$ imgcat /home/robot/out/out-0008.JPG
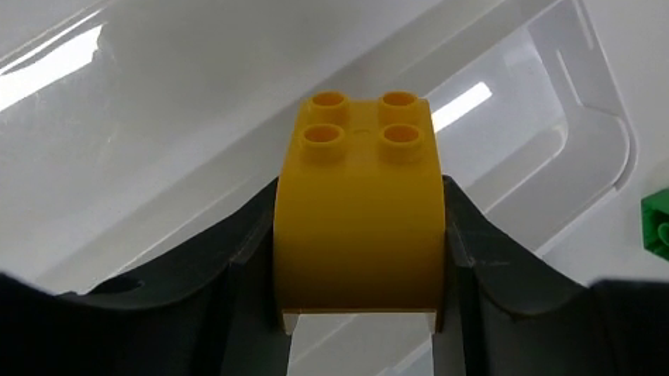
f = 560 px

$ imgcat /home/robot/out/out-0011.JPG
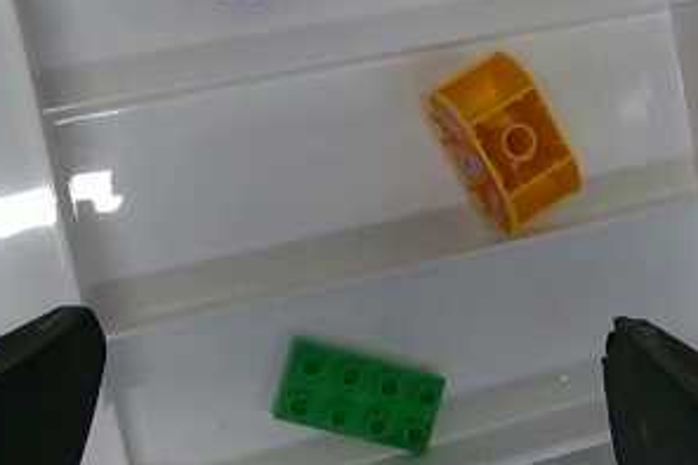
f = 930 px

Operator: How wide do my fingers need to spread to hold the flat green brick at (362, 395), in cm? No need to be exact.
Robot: 3 cm
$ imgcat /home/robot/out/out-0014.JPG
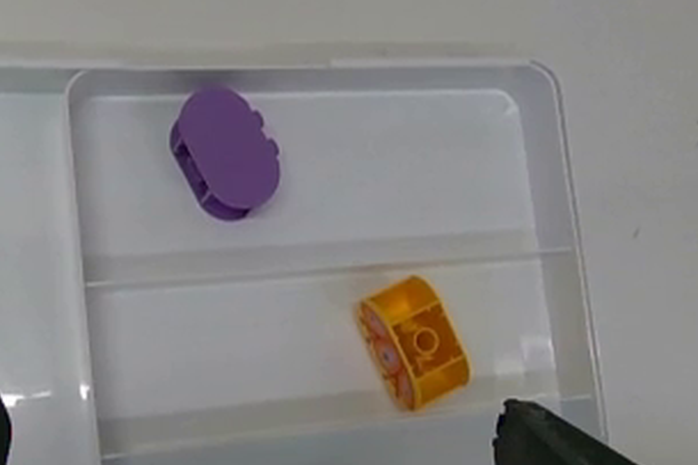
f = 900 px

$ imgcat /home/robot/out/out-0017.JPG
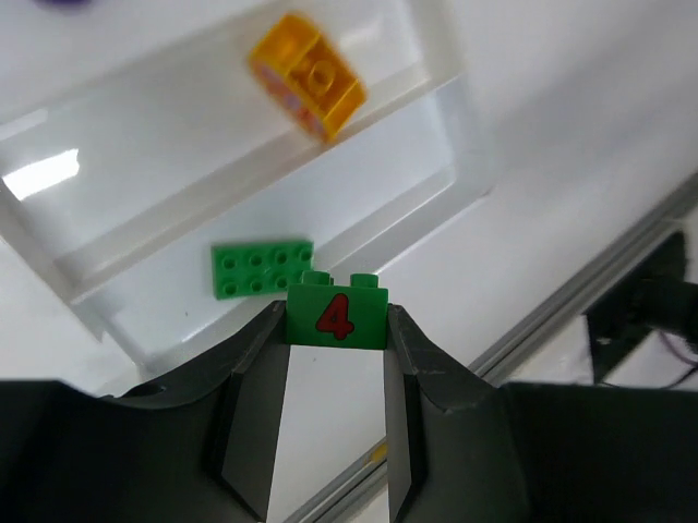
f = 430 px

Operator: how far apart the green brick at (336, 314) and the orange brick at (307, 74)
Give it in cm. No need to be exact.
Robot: 15 cm
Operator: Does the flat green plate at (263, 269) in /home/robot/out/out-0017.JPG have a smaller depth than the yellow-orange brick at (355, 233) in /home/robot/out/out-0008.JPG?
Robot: no
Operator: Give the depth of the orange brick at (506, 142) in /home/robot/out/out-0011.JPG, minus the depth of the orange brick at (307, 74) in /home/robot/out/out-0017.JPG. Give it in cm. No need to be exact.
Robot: 13 cm
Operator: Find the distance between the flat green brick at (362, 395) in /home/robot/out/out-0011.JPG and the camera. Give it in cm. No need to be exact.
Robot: 37 cm
